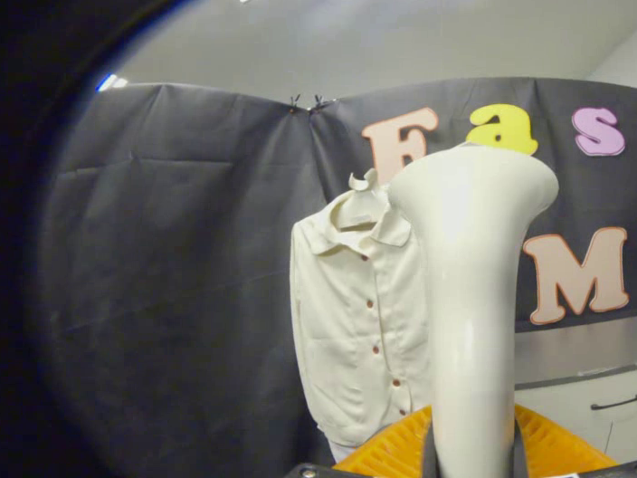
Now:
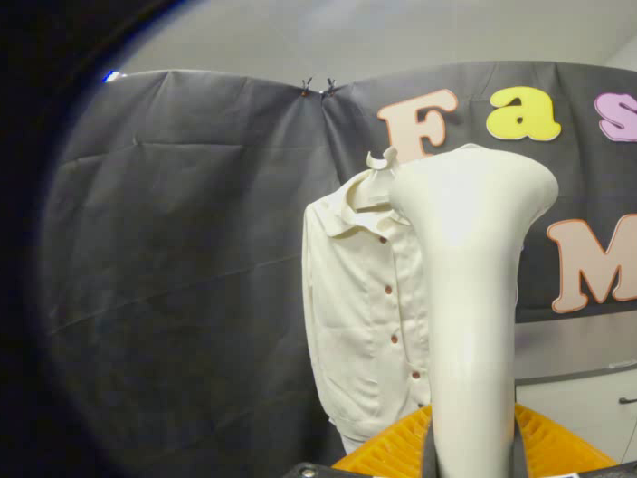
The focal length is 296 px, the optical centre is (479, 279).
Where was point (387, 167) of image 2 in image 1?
[368, 189]
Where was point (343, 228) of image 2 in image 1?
[327, 246]
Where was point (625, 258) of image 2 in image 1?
[602, 270]
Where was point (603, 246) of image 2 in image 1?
[579, 260]
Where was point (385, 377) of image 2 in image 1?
[368, 386]
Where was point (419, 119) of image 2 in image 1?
[401, 138]
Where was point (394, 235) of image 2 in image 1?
[374, 254]
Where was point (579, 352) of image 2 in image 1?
[551, 361]
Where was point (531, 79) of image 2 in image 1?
[510, 96]
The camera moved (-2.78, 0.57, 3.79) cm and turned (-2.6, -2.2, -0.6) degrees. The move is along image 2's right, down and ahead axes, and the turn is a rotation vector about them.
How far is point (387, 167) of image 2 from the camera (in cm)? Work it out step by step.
In image 1: (368, 189)
Lens distortion: too large to triangulate
Depth ≈ 53.4 cm
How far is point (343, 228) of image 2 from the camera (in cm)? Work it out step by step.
In image 1: (327, 246)
Lens distortion: too large to triangulate
Depth ≈ 51.1 cm
